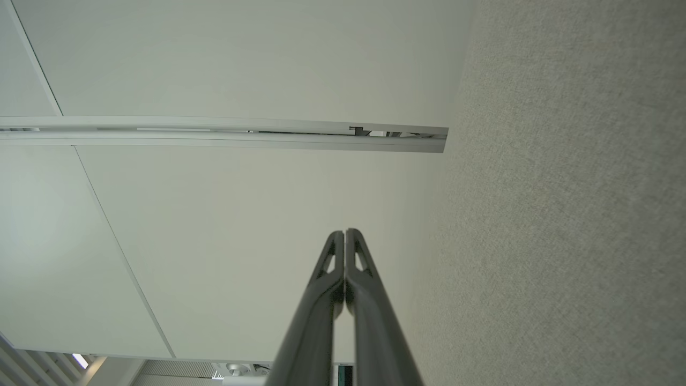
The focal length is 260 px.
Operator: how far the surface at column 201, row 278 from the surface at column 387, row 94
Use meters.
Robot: about 0.84 m
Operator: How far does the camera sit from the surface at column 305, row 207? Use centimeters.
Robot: about 77 cm
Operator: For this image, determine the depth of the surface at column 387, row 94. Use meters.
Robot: about 0.63 m
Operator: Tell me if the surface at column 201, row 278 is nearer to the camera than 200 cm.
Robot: yep
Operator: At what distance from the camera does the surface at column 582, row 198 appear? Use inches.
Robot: about 6 in
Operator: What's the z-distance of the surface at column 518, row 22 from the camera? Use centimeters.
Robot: about 22 cm
